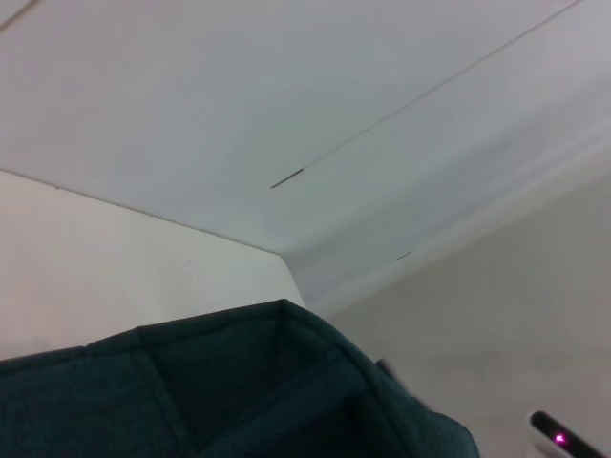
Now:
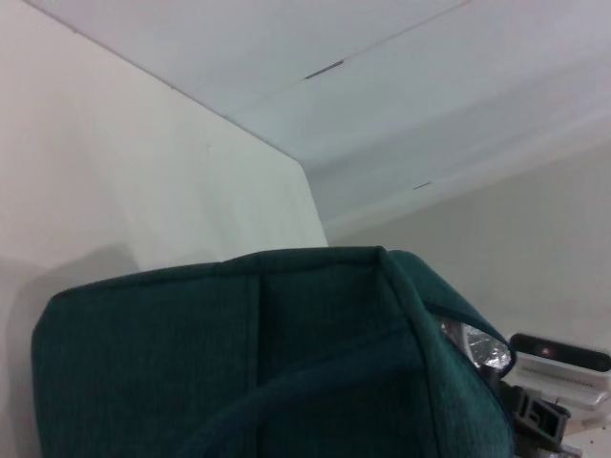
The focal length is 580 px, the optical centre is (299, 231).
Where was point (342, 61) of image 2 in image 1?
[302, 169]
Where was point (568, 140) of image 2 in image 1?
[530, 200]
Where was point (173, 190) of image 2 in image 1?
[159, 308]
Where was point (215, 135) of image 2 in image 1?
[195, 247]
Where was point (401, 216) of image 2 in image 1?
[386, 286]
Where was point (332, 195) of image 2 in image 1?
[315, 277]
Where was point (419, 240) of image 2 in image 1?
[407, 308]
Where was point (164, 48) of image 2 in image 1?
[141, 183]
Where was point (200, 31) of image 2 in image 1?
[172, 165]
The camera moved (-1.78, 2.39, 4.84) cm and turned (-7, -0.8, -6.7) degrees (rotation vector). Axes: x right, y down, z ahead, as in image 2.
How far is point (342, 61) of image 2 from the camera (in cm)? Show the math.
Match in image 1: (302, 169)
Lens distortion: small
With the camera's turn undone = (302, 169) rotated by (7, 0.8, 6.7) degrees = (322, 97)
Parallax in y = 97 - 61 = 36 px
Pixels from centre = 97 - 231 = -134 px
Depth = (focal length * move down - pixels from centre * move ahead) / parallax = (580 * 2.39 - (-134) * 4.84) / 36 = (1386.2 - (-648.56)) / 36 = 2034.76 / 36 = 56.5 cm
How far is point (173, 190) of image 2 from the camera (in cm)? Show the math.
Match in image 1: (159, 308)
Lens distortion: small
With the camera's turn undone = (159, 308) rotated by (7, 0.8, 6.7) degrees = (165, 221)
Parallax in y = 221 - 190 = 31 px
Pixels from centre = 221 - 231 = -10 px
Depth = (focal length * move down - pixels from centre * move ahead) / parallax = (580 * 2.39 - (-10) * 4.84) / 31 = (1386.2 - (-48.4)) / 31 = 1434.6 / 31 = 46.3 cm
